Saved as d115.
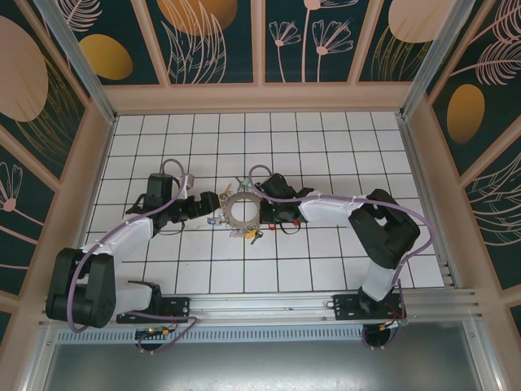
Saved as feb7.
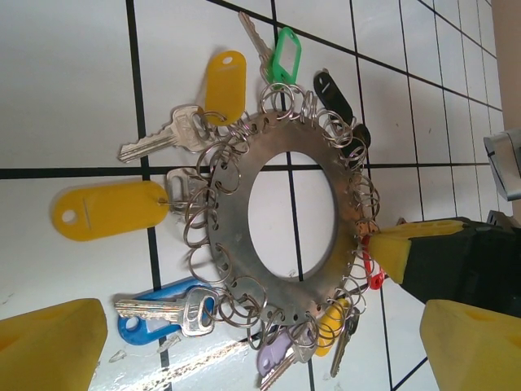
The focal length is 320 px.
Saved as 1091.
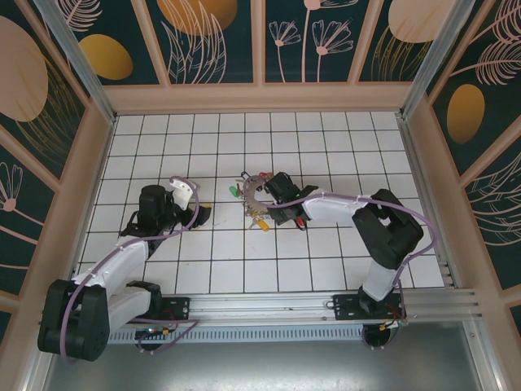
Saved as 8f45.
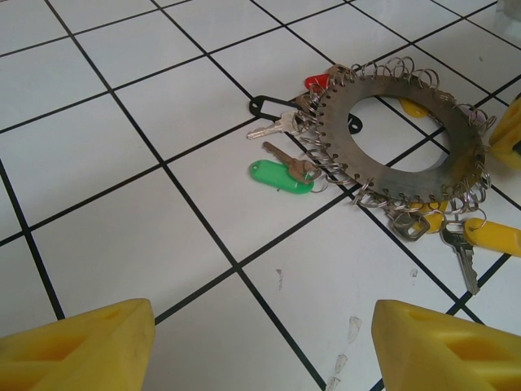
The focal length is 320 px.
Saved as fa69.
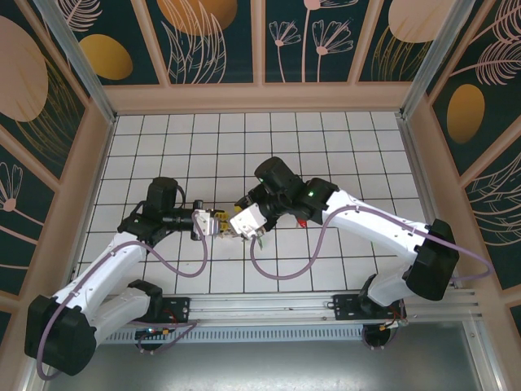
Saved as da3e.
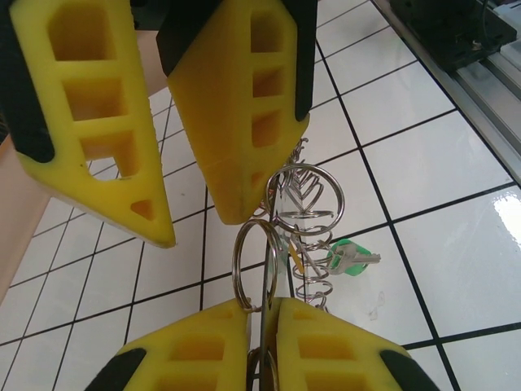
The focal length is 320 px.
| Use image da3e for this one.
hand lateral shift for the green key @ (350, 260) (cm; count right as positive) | +7 |
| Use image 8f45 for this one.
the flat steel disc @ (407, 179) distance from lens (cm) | 25 |
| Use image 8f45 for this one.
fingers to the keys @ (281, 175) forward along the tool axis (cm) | 15 |
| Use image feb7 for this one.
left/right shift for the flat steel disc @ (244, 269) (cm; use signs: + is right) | -1 |
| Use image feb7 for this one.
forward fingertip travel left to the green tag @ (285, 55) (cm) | 17 |
